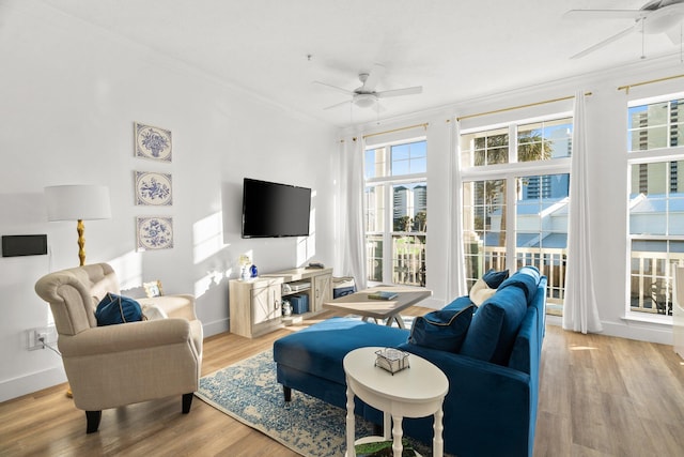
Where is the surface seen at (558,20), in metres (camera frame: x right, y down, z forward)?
(1.83, -1.75, 2.89)

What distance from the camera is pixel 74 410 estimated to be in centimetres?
238

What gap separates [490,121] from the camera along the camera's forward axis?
4.64m

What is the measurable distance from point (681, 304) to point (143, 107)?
5.35 m

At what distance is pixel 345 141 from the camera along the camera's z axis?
591 centimetres

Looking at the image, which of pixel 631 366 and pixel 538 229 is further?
pixel 538 229

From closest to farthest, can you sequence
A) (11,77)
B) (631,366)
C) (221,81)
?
1. (11,77)
2. (631,366)
3. (221,81)

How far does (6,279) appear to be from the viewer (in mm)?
2512

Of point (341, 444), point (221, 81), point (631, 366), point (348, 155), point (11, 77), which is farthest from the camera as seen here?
point (348, 155)

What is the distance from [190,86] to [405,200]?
11.3 ft

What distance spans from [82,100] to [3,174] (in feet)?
2.78

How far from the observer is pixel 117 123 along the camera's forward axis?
10.2 feet

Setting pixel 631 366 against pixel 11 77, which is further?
pixel 631 366

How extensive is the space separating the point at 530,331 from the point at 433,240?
3434mm

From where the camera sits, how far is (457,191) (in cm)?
477

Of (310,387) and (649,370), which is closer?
(310,387)

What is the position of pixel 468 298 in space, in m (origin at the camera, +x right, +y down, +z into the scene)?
(1.37, 0.75, 3.70)

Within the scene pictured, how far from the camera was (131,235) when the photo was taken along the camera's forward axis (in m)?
3.21

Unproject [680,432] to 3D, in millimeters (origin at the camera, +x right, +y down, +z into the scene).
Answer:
(2057, 1241, 2080)

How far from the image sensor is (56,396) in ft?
8.40

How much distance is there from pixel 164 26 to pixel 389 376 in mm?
3279

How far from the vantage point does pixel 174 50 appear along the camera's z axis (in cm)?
335

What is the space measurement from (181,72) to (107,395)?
306 cm
